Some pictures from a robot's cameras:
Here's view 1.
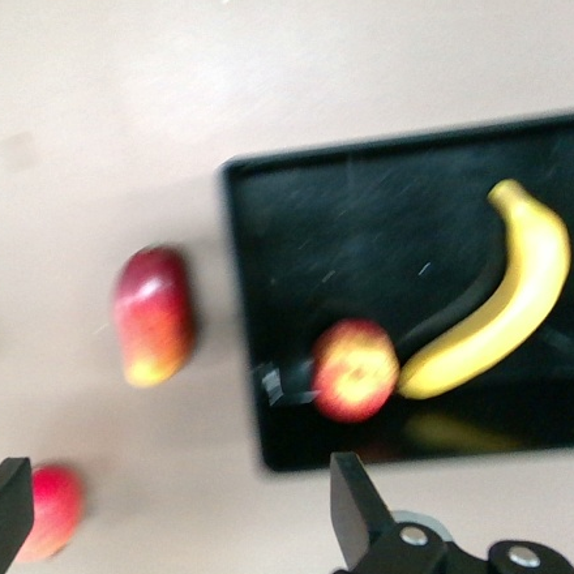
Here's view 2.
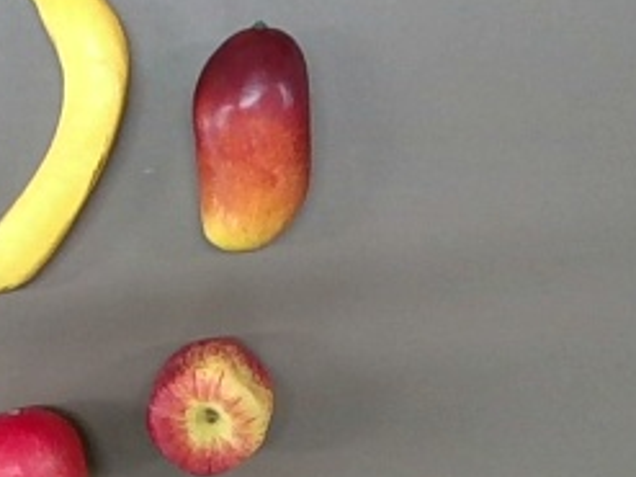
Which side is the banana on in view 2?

Left

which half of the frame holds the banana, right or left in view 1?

Right

